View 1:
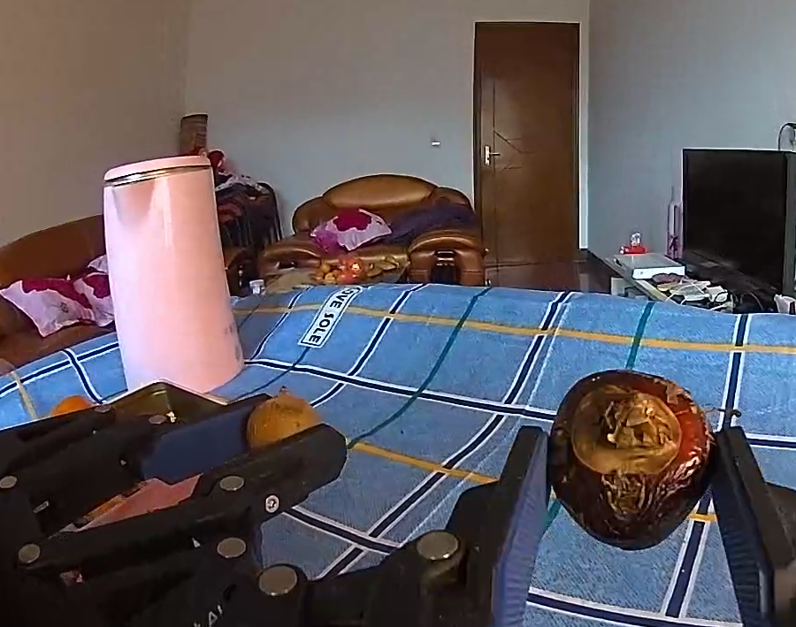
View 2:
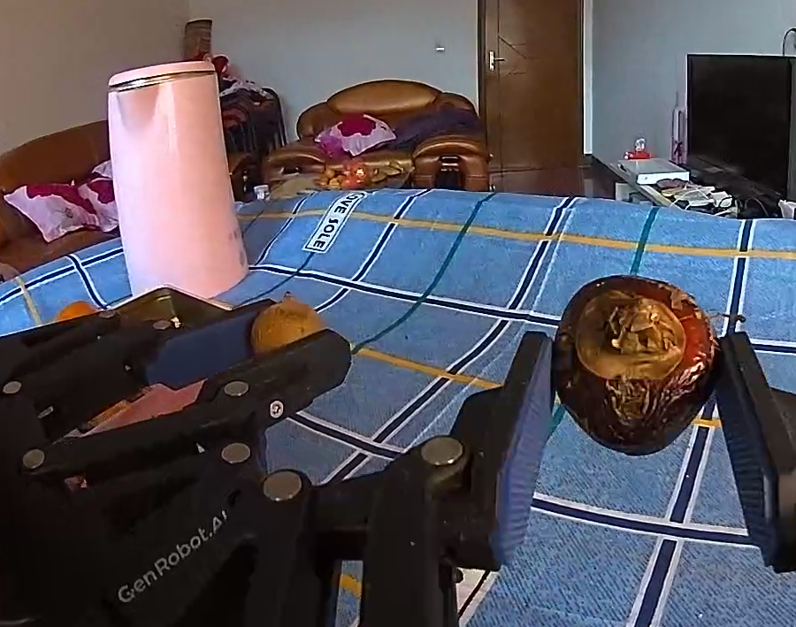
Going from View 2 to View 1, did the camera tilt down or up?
up
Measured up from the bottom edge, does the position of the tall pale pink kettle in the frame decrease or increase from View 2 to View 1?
decrease
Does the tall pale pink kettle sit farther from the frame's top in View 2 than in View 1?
no
